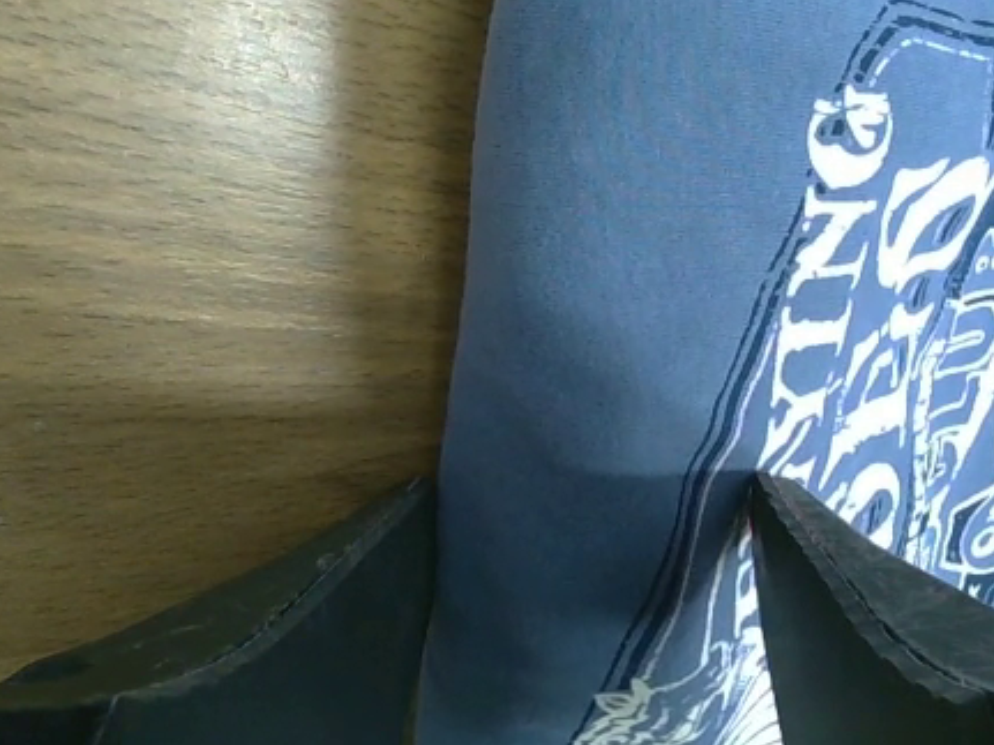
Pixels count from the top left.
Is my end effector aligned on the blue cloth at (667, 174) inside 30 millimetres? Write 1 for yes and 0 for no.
0
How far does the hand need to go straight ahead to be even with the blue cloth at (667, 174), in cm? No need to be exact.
Approx. 2 centimetres.
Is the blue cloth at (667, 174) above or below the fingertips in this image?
Above.
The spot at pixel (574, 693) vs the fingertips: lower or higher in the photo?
Lower.
